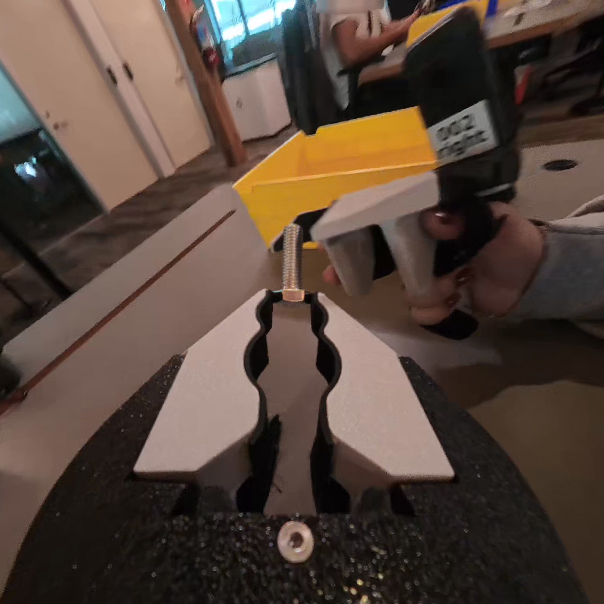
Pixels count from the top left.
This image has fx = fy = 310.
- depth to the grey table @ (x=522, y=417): 20.6 centimetres.
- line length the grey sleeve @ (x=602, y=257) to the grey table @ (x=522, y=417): 11.3 centimetres.
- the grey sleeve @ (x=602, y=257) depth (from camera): 20.4 centimetres.
